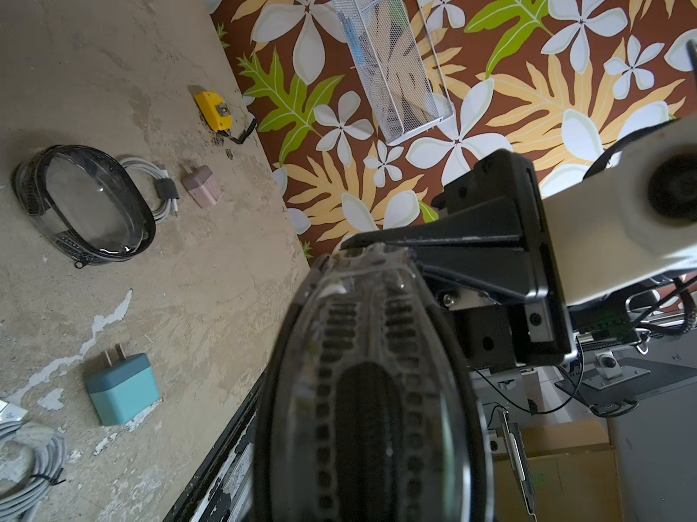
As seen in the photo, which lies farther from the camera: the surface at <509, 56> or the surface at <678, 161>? The surface at <509, 56>.
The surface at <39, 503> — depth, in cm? Approx. 23.0 cm.
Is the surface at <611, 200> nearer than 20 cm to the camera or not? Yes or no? Yes.
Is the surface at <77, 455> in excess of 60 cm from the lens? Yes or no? No.
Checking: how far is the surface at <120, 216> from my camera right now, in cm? Approx. 33.6 cm.
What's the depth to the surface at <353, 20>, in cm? Approx. 54.0 cm.
